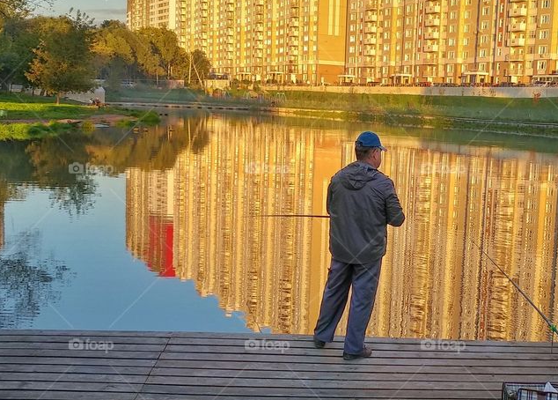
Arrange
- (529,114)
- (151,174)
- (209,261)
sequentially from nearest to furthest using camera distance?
(209,261), (151,174), (529,114)

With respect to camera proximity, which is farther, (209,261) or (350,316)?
(209,261)

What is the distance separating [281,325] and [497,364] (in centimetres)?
350

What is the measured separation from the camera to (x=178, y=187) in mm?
23428

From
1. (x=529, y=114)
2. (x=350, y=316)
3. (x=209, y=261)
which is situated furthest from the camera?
(x=529, y=114)

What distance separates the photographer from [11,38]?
65.6 meters

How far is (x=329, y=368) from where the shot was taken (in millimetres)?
7044

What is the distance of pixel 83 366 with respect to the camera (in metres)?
6.83

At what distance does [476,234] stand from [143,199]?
28.4 feet

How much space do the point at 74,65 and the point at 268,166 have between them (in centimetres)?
3886

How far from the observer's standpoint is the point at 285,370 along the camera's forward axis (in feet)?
22.8

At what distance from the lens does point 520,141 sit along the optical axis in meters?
51.4

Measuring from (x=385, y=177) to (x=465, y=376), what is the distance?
1.90 m

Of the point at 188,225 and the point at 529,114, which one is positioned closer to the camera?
the point at 188,225

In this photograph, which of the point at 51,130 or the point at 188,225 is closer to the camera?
the point at 188,225

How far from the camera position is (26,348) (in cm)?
719

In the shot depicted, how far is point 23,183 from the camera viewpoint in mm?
23323

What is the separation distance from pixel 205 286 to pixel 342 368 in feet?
18.1

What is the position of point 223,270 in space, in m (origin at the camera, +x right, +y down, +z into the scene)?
(-0.93, 1.18, 13.35)

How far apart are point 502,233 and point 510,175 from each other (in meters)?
12.3

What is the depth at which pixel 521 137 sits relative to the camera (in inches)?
2193

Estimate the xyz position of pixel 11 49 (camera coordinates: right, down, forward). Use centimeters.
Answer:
(-2419, -1355, 7113)

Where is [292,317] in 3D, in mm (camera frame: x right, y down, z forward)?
(181, 1573, 10645)
